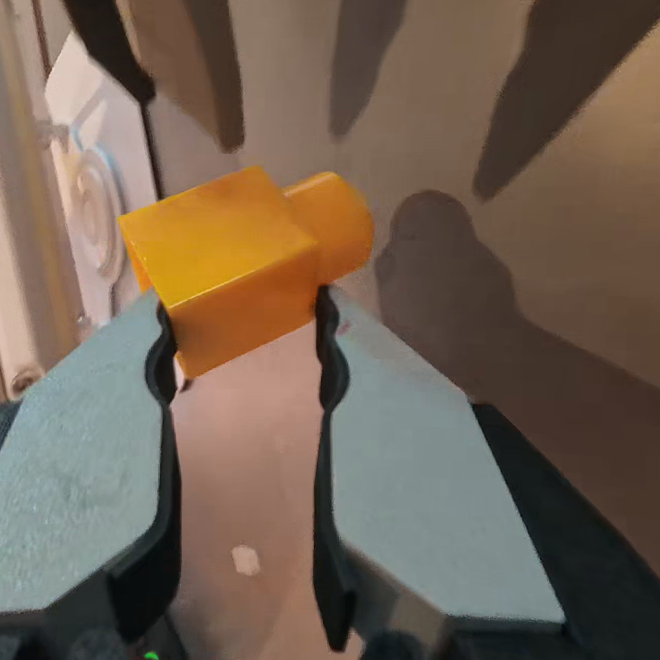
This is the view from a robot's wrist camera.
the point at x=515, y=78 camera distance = 14 cm.
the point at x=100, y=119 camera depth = 32 cm.
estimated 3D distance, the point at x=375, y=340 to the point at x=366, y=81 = 10 cm.
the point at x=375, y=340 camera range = 11 cm.
